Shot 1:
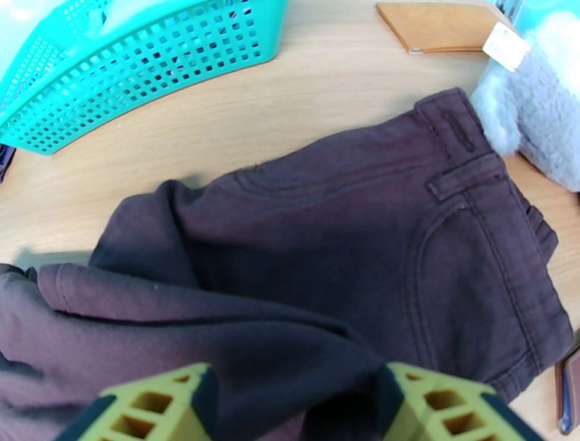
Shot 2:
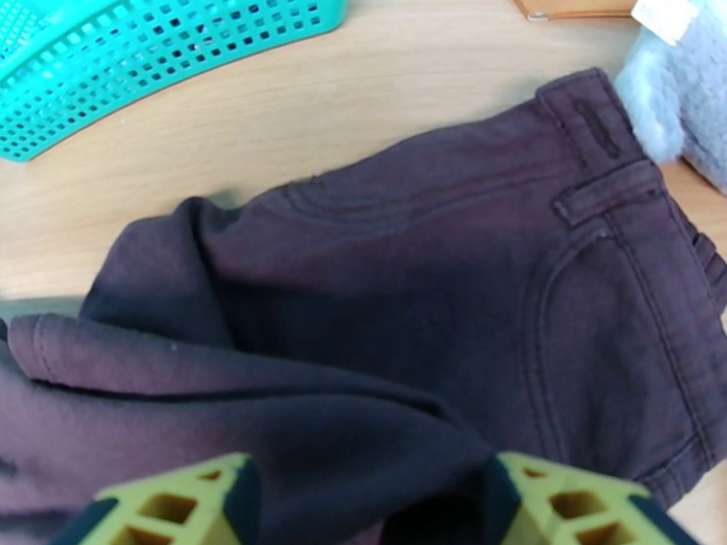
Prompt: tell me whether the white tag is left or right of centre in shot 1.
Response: Right

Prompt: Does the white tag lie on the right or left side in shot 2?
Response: Right

